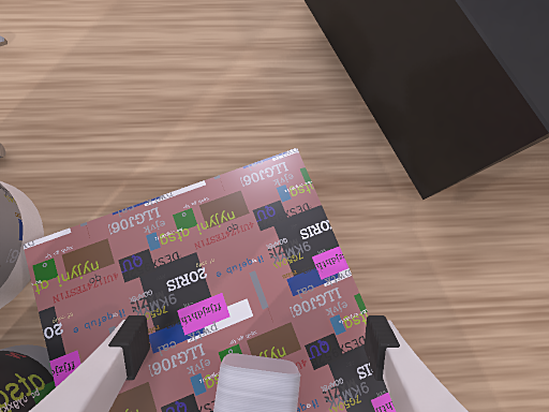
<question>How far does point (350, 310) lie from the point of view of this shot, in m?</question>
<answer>About 0.137 m</answer>
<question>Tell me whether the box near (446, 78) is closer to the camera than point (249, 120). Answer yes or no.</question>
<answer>Yes</answer>
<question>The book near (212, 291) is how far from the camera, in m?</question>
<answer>About 0.137 m</answer>
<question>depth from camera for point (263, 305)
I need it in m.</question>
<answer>About 0.137 m</answer>
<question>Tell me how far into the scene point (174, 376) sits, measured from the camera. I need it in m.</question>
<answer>About 0.129 m</answer>
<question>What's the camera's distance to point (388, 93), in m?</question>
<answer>About 0.163 m</answer>
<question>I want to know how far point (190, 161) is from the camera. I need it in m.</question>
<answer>About 0.176 m</answer>
